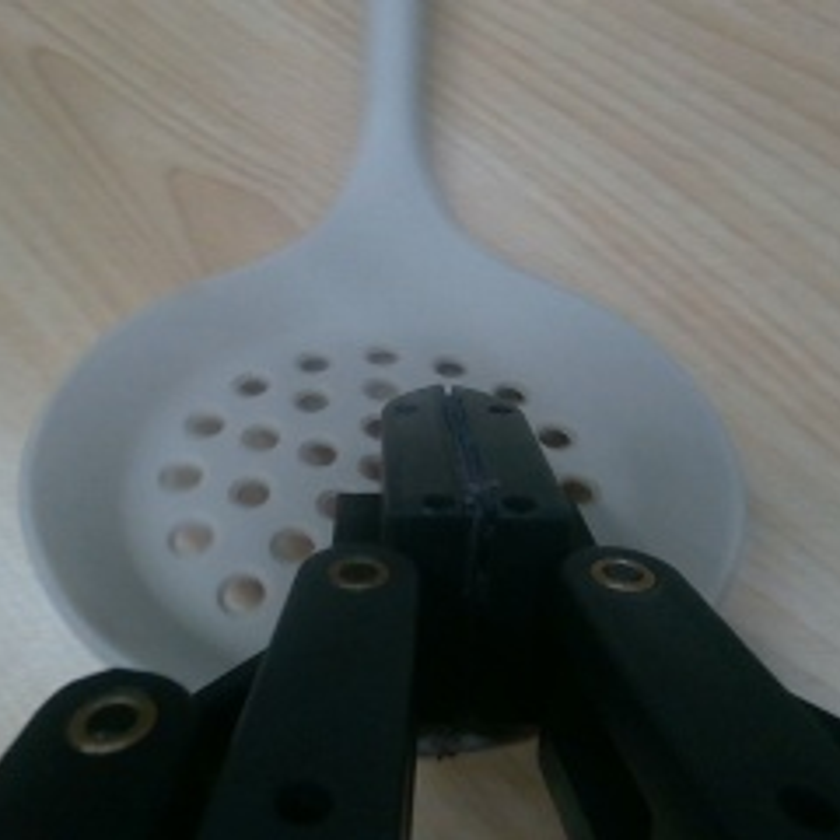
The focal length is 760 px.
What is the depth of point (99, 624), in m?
0.110
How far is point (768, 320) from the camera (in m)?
0.153
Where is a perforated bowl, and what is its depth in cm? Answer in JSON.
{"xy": [208, 474], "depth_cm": 12.9}
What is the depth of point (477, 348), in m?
0.150
